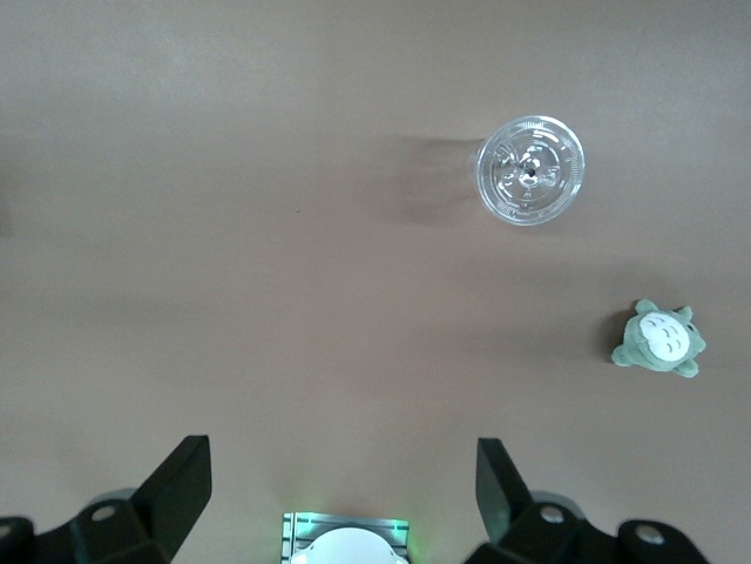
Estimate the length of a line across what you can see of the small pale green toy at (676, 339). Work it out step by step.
Physical size ≈ 10.5 cm
Endpoints: (624, 331), (705, 345)
Apparent size = √((705 - 624)² + (345 - 331)²) = 82 px
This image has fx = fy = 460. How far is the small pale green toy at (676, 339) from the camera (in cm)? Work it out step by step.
Depth = focal length × physical size / apparent size = 460 × 10.5 / 82 = 58.9 cm
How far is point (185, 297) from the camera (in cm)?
60.0
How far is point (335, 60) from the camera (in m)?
0.516
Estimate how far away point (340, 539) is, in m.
0.675
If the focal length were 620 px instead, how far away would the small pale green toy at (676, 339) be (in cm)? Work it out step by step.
Depth = focal length × physical size / apparent size = 620 × 10.5 / 82 = 79.4 cm
